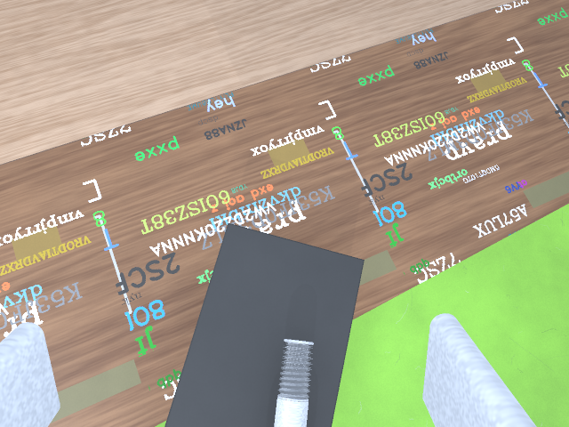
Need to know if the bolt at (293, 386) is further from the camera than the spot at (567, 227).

No.

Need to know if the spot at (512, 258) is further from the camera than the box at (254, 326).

Yes.

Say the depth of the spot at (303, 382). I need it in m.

0.199 meters.

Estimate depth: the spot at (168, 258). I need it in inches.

10.6 inches.

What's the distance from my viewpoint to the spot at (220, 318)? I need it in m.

0.222 meters.

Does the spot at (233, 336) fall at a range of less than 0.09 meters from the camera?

No.

